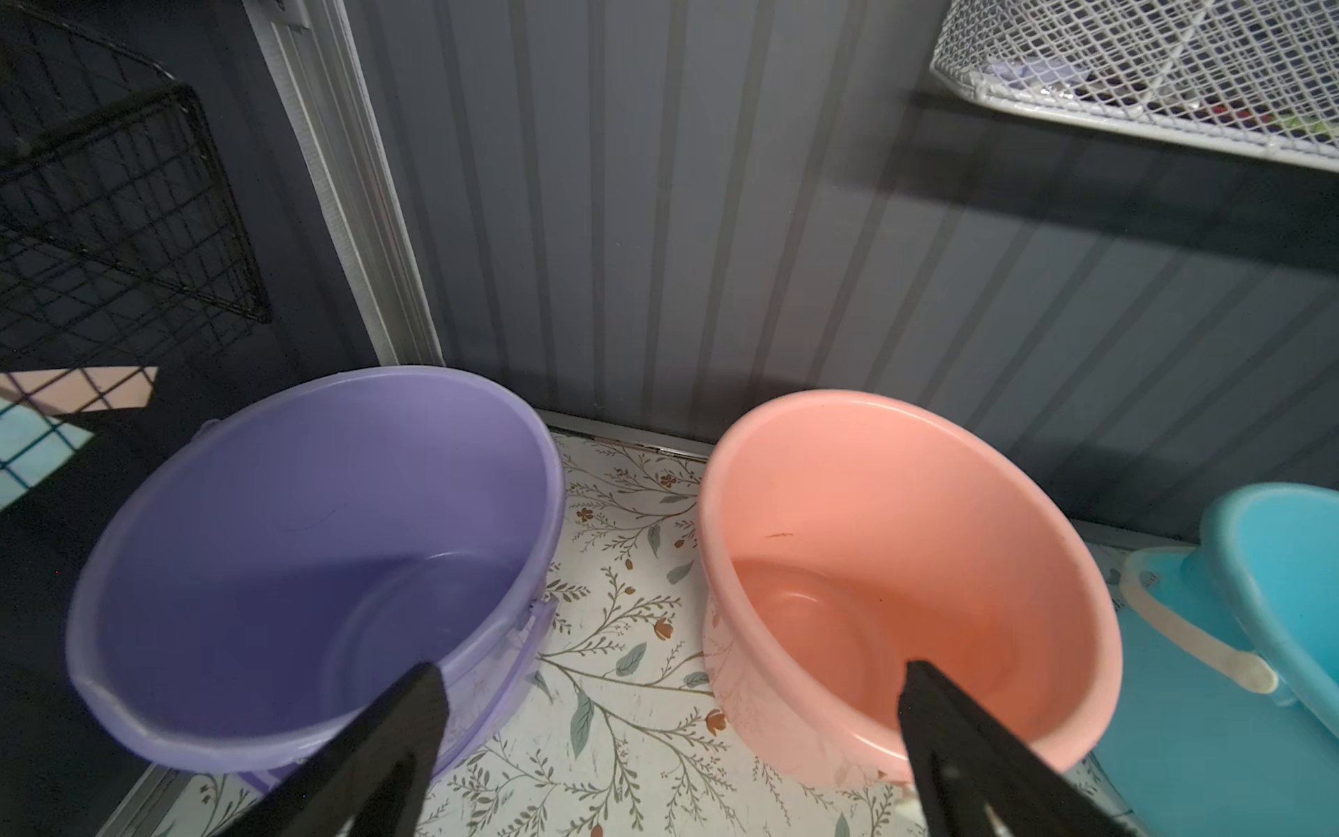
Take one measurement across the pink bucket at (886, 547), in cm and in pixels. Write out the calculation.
Actual size ≈ 20.0 cm
Edge pixels: (711, 598), (1095, 568)
Apparent size = √((1095 − 711)² + (598 − 568)²) = 385 px
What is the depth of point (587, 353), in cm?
50.5
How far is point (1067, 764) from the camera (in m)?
0.188
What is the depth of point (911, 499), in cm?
34.4
